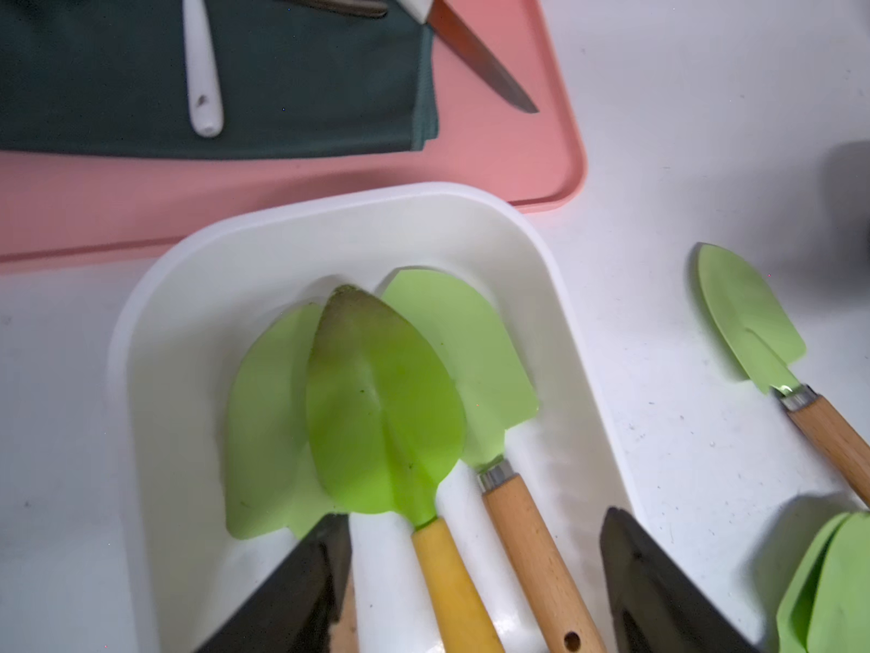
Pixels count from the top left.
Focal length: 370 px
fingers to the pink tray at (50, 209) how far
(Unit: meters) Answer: 0.244 m, roughly.
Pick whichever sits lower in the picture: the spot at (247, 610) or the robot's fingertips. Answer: In the picture, the spot at (247, 610) appears lower than the robot's fingertips.
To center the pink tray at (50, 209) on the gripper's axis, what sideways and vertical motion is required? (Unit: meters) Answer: Aligning the claw with the pink tray at (50, 209) in the gripper's own frame takes 0.207 m to the left and 0.052 m up.
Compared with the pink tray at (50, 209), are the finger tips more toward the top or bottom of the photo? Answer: The finger tips are closer to the bottom edge than the pink tray at (50, 209).
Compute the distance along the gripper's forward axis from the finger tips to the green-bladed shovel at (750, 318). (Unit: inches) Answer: It's 6.6 in.
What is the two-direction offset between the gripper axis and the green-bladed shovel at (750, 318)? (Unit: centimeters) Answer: Move 19.3 cm to the right and 2.8 cm down.
